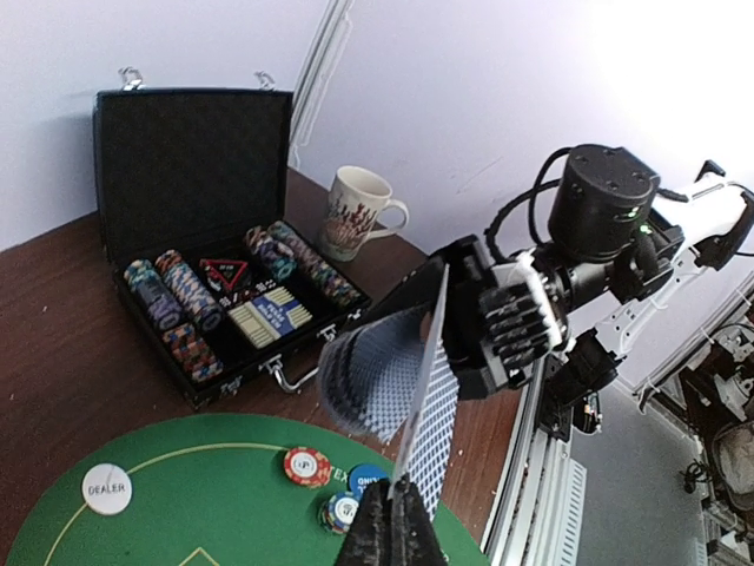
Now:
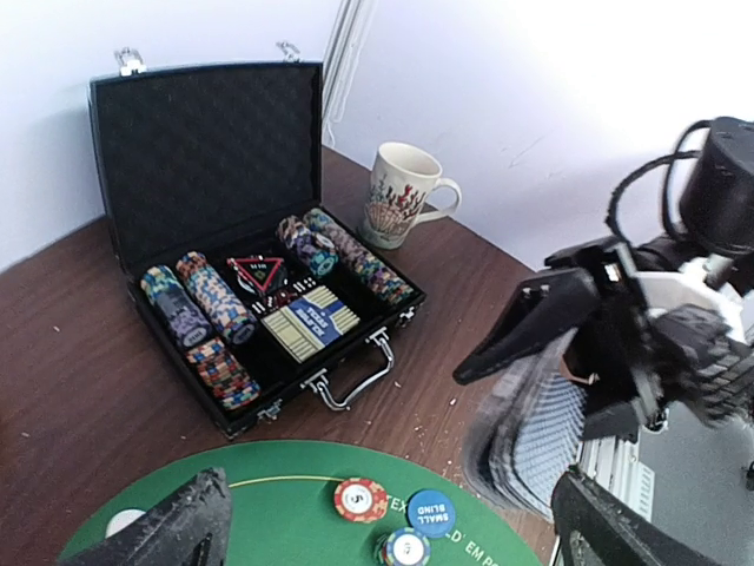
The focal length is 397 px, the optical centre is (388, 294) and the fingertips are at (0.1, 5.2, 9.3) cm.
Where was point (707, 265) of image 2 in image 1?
[572, 271]
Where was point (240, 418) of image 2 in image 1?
[206, 389]
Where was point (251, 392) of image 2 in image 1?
[216, 368]
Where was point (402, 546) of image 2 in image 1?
[342, 507]
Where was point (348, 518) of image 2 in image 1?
[295, 481]
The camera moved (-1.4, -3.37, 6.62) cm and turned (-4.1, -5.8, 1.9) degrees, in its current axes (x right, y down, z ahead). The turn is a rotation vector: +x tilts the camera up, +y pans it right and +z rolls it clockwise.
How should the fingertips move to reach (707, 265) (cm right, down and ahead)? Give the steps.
Match in image 1: (572, 271)
Lens distortion: too large to triangulate
Estimated depth ≈ 18.1 cm
Right of the camera ≈ 18.8 cm
Down from the camera ≈ -1.7 cm
Offset = (right, down, depth) - fingertips = (18.8, -1.7, 18.1) - (0.1, 5.2, 9.3) = (18.7, -6.9, 8.8) cm
Between the fingers? no
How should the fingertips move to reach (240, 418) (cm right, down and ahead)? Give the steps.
Match in image 1: (206, 389)
Lens distortion: large, but it mostly cancels out here
Corrected for the turn = (206, 389) rotated by (4.1, 5.8, -1.9) degrees = (257, 361)
Shift in y = 361 - 418 = -57 px
Pixels from centre = 361 - 294 = 67 px
Depth = (focal length * move down - pixels from centre * move ahead) / shift = (397 * (-3.37) - 67 * 6.62) / (-57) = (-1337.89 - 443.54) / (-57) = -1781.43 / (-57) = 31.3 cm
Right of the camera ≈ -12.6 cm
Down from the camera ≈ 10.5 cm
Offset = (right, down, depth) - fingertips = (-12.6, 10.5, 31.3) - (0.1, 5.2, 9.3) = (-12.7, 5.3, 22.0) cm
Between the fingers? no
